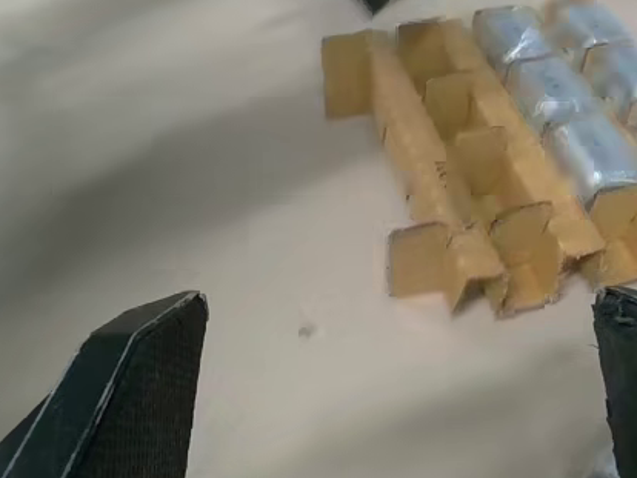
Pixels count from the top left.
Which has more distance from the camera: the spot at (x=470, y=275) or the spot at (x=460, y=76)? -> spot at (x=460, y=76)
Estimate how far the spot at (x=626, y=312) lies from the spot at (x=470, y=275) in the physical scene. (in millimeters) Leave out the unit. -> 149
Is the spot at (x=377, y=199) more than 180 mm from where the picture was taken? (Y/N) -> Y.
Which one is deeper in the image, the spot at (x=46, y=80) or the spot at (x=434, y=278)? -> spot at (x=46, y=80)
Camera distance of the spot at (x=611, y=332), in millimeters? Leave out the unit. -> 92
What's the z-distance of the spot at (x=626, y=312) from the camera, in millimeters? Leave out the unit. -> 88
